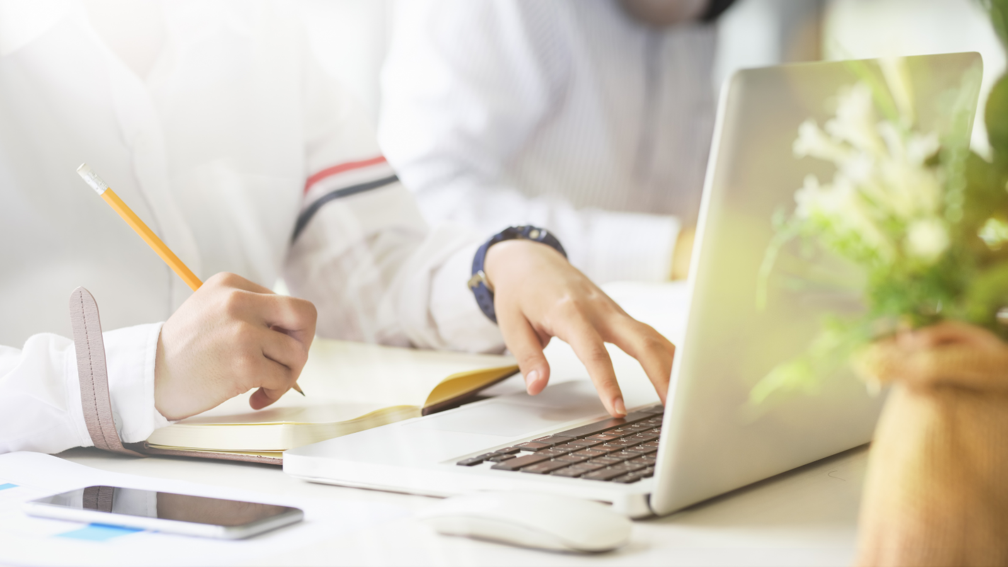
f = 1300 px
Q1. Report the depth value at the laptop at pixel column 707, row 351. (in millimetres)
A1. The camera is 594 millimetres from the laptop at pixel column 707, row 351.

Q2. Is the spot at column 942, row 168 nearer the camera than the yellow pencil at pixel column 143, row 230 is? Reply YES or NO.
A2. YES

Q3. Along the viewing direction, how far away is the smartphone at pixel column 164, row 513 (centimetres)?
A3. Its depth is about 63.9 centimetres.

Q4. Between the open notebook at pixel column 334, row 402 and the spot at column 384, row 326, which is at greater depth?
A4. My answer is the spot at column 384, row 326.

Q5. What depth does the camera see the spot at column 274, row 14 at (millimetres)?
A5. 1257 millimetres, roughly.

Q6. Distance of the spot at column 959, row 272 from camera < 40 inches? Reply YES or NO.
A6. YES

